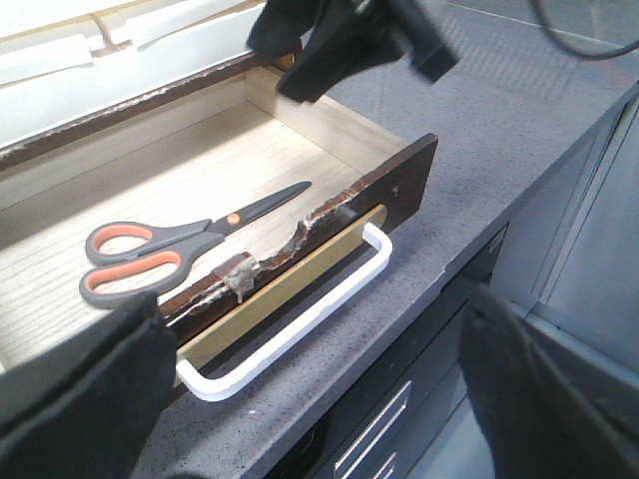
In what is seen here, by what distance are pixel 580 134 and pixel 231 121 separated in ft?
1.584

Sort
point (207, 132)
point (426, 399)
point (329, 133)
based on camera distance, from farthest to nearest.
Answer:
point (426, 399), point (207, 132), point (329, 133)

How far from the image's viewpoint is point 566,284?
1.217m

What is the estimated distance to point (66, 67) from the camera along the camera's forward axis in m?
0.318

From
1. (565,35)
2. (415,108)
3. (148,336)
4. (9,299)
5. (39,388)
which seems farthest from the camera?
(565,35)

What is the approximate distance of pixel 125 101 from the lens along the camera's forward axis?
0.358m

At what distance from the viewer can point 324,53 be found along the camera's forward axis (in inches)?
10.57

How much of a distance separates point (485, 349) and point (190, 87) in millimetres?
338

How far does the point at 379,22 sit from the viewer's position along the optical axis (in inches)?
10.14

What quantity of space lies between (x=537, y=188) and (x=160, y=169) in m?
0.459

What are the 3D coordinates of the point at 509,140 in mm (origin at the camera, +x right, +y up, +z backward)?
(258, 105, -671)

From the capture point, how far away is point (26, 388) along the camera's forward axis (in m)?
0.076

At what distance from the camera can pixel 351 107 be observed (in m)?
0.748

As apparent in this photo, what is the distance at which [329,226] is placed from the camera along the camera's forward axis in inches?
12.51

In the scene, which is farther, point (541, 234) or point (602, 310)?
point (602, 310)

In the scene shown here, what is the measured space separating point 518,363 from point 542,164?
0.595 metres

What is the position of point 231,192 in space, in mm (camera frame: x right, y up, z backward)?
(-77, 22, -421)

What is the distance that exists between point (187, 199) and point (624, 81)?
72.6 cm

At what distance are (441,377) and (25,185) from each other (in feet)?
2.222

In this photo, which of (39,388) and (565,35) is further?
(565,35)

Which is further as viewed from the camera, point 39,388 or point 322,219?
point 322,219

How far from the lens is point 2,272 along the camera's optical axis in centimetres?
35.6

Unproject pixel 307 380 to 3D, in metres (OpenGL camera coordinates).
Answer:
(-0.011, -0.141, -0.422)
